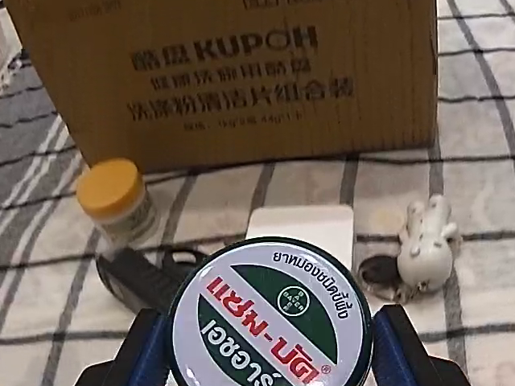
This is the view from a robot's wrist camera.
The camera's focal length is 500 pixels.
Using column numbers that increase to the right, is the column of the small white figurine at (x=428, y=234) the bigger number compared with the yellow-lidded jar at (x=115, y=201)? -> Yes.
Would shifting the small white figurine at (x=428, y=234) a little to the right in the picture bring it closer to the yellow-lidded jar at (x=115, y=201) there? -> No.
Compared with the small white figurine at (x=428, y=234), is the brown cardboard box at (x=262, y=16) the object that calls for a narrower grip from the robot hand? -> No.
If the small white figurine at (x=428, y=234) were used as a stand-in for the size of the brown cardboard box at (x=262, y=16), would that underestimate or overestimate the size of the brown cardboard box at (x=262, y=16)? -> Underestimate.
